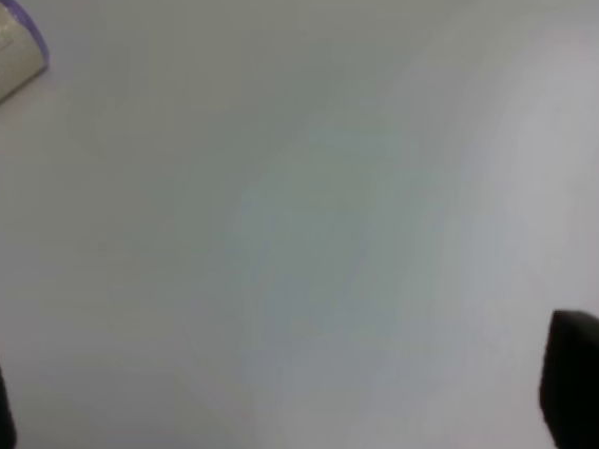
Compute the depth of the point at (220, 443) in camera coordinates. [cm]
36.0 cm
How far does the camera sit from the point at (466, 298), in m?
0.408 m
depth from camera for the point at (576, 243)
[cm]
42.9 cm
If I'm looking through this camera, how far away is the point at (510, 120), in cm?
49.3 cm
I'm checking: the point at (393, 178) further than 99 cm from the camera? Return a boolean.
False
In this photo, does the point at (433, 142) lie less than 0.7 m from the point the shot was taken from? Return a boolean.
True
